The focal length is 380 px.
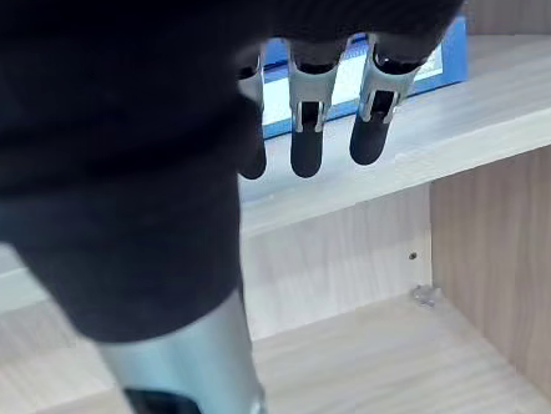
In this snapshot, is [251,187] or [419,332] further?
[419,332]

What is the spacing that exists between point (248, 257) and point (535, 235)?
11.02 inches

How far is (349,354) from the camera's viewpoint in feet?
1.408

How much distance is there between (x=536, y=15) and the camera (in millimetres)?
321

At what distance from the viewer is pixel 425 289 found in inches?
19.45

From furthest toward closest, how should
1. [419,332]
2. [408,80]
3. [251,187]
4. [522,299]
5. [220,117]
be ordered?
[419,332], [522,299], [251,187], [408,80], [220,117]

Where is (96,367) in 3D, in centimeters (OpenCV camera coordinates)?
(-22.7, 20.3, 45.0)

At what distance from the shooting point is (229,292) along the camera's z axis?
0.060 meters

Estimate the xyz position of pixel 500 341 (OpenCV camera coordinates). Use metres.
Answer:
(0.234, 0.140, 0.384)

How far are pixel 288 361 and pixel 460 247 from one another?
23.6 cm

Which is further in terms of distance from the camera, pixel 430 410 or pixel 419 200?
pixel 419 200

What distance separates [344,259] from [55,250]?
0.439 m

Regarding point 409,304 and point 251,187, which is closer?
point 251,187

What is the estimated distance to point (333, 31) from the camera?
73mm

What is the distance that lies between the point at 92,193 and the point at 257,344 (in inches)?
18.34

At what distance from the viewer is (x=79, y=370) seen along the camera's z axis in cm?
44.8

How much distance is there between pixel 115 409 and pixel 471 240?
0.454 metres

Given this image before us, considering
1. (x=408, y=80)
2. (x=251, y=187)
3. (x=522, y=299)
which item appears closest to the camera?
(x=408, y=80)

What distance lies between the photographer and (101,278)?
0.167 feet

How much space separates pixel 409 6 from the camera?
7.1 centimetres

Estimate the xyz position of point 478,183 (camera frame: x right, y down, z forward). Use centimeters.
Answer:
(19.2, -2.1, 36.9)

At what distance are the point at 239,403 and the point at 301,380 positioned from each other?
1.249 ft

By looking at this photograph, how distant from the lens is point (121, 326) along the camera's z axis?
0.179 feet
